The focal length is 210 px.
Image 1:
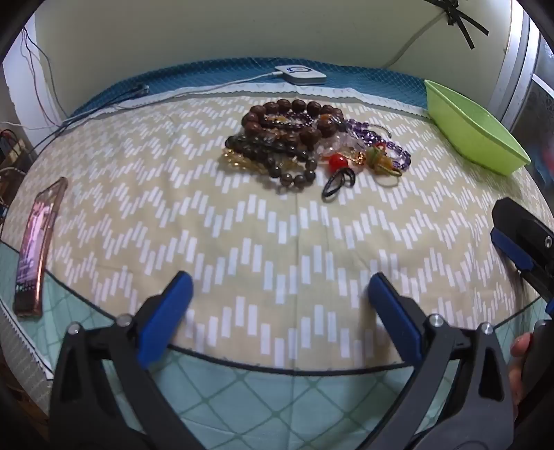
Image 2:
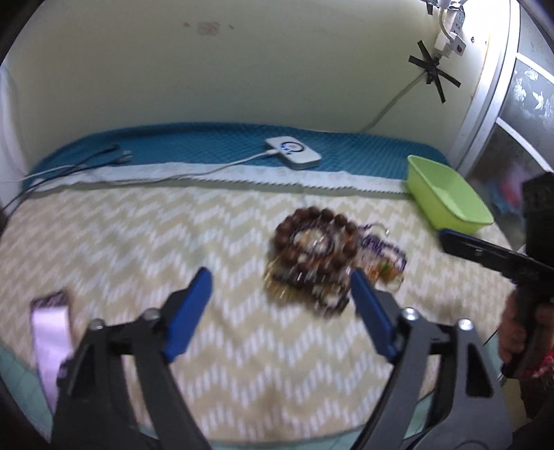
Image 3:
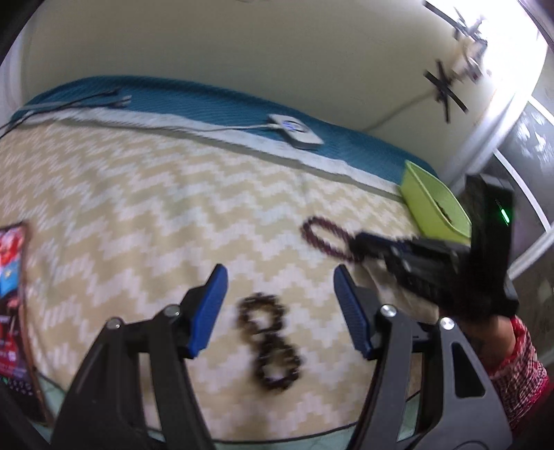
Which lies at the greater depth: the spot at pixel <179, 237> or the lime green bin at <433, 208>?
lime green bin at <433, 208>
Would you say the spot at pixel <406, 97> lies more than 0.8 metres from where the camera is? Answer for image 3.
No.
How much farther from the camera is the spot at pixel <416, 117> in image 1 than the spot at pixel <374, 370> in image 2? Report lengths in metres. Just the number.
0.094
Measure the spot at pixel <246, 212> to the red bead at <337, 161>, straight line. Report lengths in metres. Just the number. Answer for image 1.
0.074
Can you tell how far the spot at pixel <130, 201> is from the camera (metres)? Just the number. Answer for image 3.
0.147
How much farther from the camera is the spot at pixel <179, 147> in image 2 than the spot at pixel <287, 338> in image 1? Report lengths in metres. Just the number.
0.233
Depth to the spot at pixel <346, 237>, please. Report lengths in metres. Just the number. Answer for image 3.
0.214
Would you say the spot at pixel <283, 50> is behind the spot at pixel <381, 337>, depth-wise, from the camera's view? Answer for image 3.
Yes.
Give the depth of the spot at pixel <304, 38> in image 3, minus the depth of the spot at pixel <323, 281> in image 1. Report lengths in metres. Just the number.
0.162
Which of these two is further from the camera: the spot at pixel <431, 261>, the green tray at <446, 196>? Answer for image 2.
green tray at <446, 196>
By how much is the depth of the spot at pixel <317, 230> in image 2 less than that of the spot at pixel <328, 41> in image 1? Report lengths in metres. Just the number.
0.075
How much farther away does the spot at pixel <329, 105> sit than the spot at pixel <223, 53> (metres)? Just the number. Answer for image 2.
0.115
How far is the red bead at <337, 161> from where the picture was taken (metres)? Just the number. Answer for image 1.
0.148
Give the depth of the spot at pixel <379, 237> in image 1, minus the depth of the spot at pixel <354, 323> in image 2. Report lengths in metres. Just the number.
-0.046
